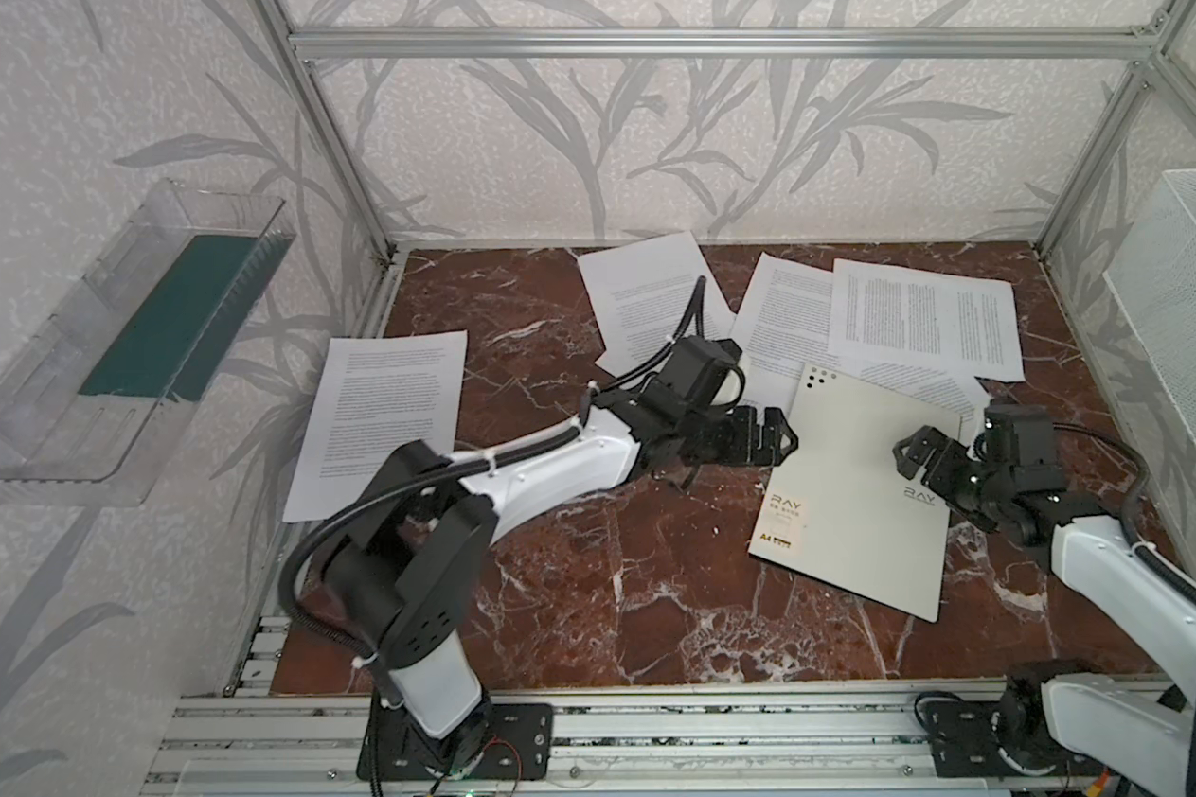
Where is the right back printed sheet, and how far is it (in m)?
(966, 325), 1.138 m
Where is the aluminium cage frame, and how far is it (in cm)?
(303, 535), 92.9 cm
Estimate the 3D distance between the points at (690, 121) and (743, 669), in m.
0.767
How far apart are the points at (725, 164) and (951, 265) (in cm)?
43.3
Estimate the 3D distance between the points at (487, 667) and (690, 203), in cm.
76.0
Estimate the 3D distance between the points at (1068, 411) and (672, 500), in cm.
59.9
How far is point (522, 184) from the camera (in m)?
1.176
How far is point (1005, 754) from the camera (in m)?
0.738
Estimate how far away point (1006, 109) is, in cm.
108.0
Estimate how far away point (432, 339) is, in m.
1.107
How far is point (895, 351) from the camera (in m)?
1.101
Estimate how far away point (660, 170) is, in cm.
115.8
